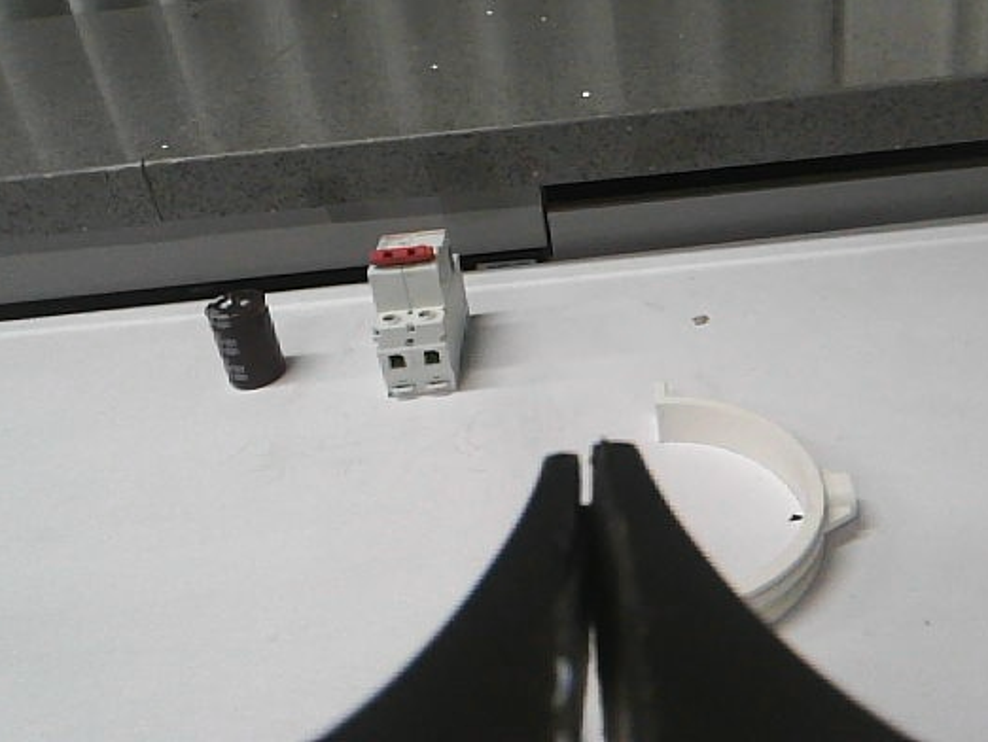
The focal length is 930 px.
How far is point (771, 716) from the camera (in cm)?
6.2
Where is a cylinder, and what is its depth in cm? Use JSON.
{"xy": [241, 324], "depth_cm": 48.6}
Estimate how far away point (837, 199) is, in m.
0.586
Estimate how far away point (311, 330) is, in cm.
55.4
